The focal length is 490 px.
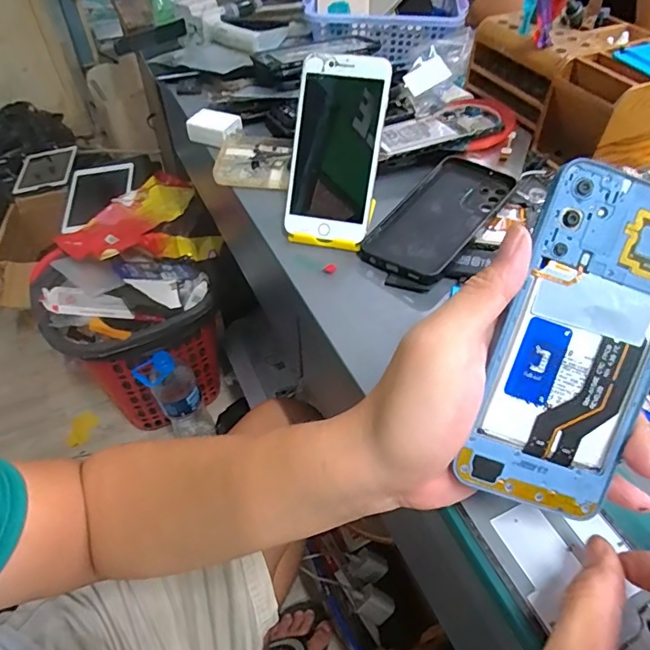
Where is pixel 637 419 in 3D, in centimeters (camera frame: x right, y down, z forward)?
(14.8, 4.4, 23.0)

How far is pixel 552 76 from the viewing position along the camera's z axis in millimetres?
498

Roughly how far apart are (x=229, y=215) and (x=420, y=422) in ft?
2.900

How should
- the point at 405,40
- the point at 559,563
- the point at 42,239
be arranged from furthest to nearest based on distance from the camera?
the point at 42,239
the point at 405,40
the point at 559,563

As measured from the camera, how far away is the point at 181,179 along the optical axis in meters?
1.078

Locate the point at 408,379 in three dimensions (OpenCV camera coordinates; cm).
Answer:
(3.7, 2.4, 21.4)

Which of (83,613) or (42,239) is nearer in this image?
(83,613)

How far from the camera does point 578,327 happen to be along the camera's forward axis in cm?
22.7

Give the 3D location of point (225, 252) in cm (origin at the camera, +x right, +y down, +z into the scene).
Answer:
(-20.6, -15.0, 101.1)

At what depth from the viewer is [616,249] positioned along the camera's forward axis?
0.224 m

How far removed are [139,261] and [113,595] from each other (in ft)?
2.164

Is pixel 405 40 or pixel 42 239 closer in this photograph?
pixel 405 40

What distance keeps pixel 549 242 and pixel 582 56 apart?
38.3 centimetres

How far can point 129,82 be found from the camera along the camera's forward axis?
1521 millimetres

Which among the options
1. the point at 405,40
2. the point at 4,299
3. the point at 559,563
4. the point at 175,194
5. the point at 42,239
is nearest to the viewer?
the point at 559,563

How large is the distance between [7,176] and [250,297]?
107.3cm

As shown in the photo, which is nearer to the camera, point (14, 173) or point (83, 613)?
point (83, 613)

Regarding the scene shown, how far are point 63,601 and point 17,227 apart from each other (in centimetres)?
129.4

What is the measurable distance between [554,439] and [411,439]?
0.074 metres

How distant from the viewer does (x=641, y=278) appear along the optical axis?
0.741 feet

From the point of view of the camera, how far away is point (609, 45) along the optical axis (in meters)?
0.506

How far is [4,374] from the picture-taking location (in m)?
1.253

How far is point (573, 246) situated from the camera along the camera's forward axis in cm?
22.4
